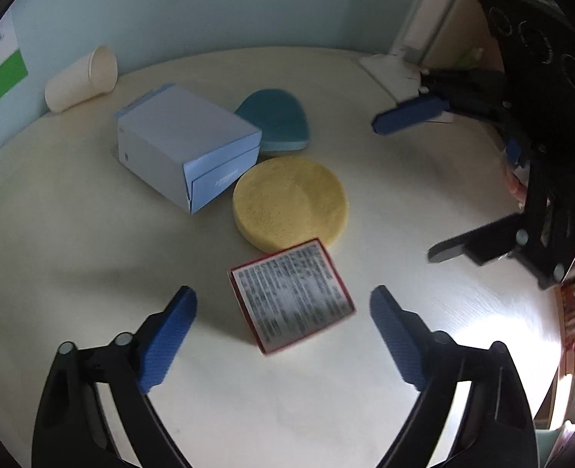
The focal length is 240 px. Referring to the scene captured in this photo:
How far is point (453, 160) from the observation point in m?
0.253

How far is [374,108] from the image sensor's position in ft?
0.827

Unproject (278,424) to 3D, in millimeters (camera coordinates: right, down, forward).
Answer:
(-5, 126, 118)

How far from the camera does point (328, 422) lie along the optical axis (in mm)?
122

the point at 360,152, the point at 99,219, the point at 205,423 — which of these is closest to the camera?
the point at 205,423

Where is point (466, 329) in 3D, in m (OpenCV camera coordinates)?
(0.172, 0.091, 0.163)

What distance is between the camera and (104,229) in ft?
0.501

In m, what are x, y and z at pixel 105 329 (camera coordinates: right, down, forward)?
(-0.133, 0.070, 0.124)

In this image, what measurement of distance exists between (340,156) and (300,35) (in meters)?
0.240

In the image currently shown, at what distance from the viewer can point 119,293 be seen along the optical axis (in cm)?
13.7

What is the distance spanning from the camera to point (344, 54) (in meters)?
0.314

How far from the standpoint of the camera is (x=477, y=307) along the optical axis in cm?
17.4

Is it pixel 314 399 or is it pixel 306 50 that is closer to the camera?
pixel 314 399

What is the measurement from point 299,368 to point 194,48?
1.228 feet

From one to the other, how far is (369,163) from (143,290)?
22.5cm

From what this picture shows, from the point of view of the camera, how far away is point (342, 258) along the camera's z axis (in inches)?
6.76

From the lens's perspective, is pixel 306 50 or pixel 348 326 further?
pixel 306 50

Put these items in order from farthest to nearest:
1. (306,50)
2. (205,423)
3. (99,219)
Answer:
(306,50) > (99,219) > (205,423)

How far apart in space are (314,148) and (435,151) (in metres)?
0.175

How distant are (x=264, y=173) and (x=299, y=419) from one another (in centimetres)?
17.6

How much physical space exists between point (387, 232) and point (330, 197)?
0.061m

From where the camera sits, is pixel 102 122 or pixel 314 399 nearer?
pixel 314 399

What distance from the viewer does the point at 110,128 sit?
0.188 m
